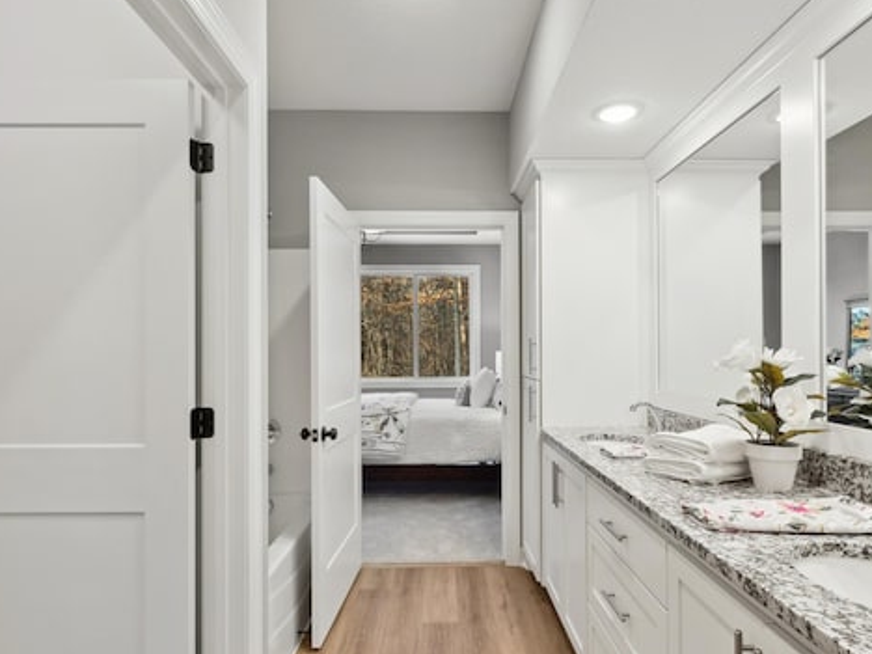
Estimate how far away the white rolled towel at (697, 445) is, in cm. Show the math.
Opposite edges: (647, 443), (746, 443)
Physical span ≈ 28.7 cm
Span in the image = 746 - 647 = 99 px
Focal length ≈ 580 px
Distance from the camera = focal length × physical span / span in the image = 580 × 28.7 / 99 = 168.1 cm
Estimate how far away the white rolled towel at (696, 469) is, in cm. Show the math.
Opposite edges: (644, 465), (749, 475)
Physical span ≈ 30.0 cm
Span in the image = √((749 - 644)² + (475 - 465)²) = 105 px
Distance from the camera = focal length × physical span / span in the image = 580 × 30.0 / 105 = 165.7 cm
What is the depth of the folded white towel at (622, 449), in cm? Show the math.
Opposite edges: (599, 449), (646, 451)
Physical span ≈ 17.6 cm
Span in the image = √((646 - 599)² + (451 - 449)²) = 47 px
Distance from the camera = focal length × physical span / span in the image = 580 × 17.6 / 47 = 217.2 cm
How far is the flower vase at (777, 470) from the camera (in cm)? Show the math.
Opposite edges: (746, 457), (803, 457)
Physical span ≈ 14.8 cm
Span in the image = 803 - 746 = 57 px
Distance from the camera = focal length × physical span / span in the image = 580 × 14.8 / 57 = 150.6 cm
